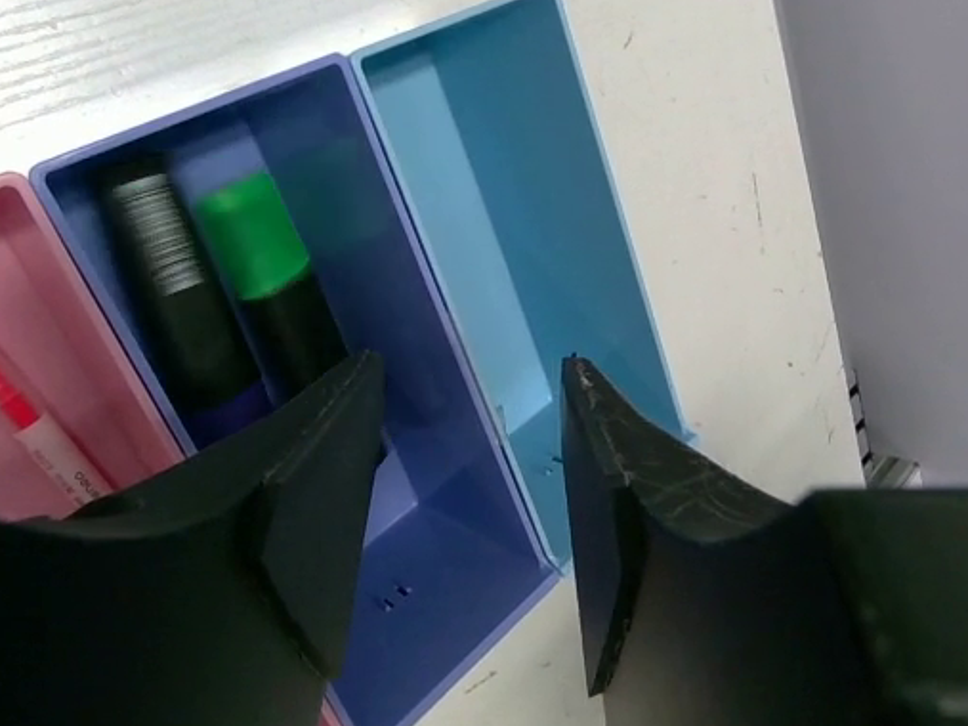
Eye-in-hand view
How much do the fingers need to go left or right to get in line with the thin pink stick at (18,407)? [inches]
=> 4.8 in to the left
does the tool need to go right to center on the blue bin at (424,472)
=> No
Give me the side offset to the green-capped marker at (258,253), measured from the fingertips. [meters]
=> 0.065 m to the left
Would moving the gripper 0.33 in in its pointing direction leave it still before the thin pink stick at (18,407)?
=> Yes
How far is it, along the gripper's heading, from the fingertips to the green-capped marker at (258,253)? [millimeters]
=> 66 mm
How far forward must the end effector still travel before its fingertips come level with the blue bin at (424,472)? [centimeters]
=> 3.7 cm
